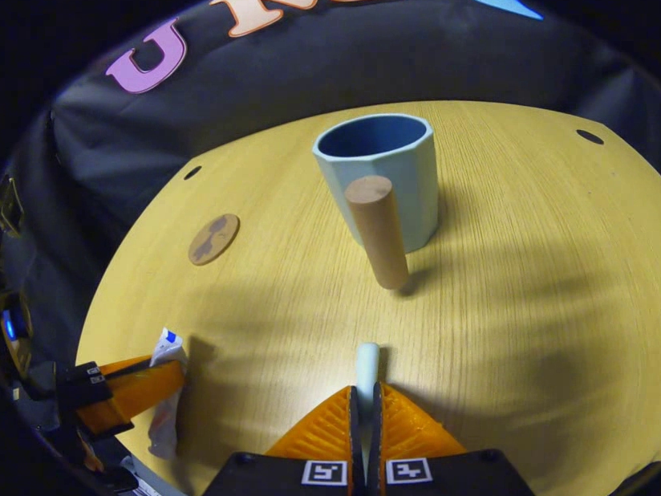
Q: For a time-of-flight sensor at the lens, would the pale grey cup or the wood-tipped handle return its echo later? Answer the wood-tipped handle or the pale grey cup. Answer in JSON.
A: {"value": "the pale grey cup"}
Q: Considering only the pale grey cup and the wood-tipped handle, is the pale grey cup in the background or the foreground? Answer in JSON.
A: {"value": "the background"}
